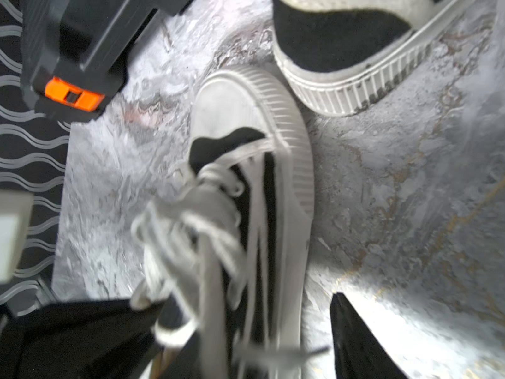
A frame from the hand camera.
1. Is the shoe at (349, 46) rightward of where the gripper currently is?
yes
2. you need to point at the shoe at (349, 46) - up or down in your camera picture?
up
3. fingertips to the shoe at (349, 46), forward component along the tool axis only in cm? Leave out the unit.
4.3
